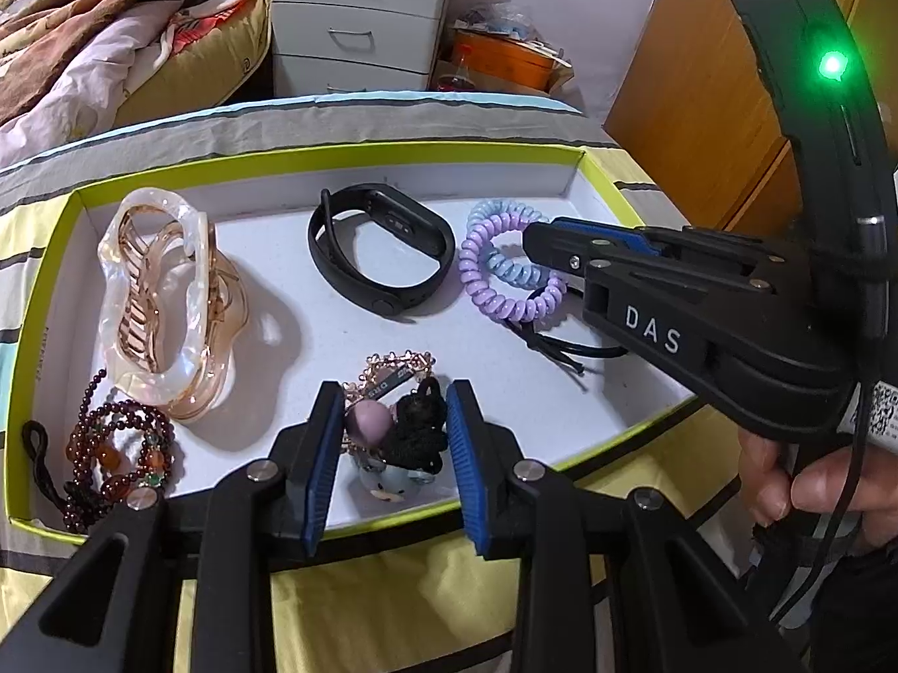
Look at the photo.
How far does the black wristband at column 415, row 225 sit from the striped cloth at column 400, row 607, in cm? My estimate is 15.0 cm.
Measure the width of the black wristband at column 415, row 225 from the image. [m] Probably around 0.062 m.
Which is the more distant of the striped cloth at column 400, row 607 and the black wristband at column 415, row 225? The black wristband, by depth.
